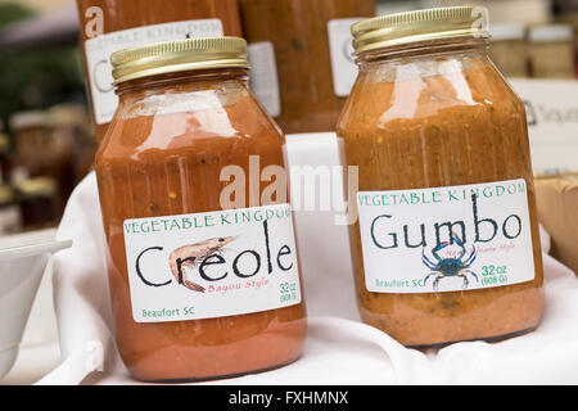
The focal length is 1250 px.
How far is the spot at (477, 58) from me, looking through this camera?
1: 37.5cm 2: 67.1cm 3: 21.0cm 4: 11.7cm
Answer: 2: 67.1cm
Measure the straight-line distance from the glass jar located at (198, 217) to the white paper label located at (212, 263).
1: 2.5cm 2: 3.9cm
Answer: 1: 2.5cm
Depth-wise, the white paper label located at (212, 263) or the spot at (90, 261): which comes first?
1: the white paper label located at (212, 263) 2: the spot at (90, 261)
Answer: 1: the white paper label located at (212, 263)
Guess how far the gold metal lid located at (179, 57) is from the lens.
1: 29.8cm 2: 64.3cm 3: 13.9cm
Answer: 2: 64.3cm
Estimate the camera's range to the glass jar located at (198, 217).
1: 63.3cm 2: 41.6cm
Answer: 1: 63.3cm
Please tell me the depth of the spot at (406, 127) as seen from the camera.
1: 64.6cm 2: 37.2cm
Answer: 1: 64.6cm
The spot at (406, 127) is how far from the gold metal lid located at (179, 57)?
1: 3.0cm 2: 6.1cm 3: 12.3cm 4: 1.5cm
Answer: 3: 12.3cm
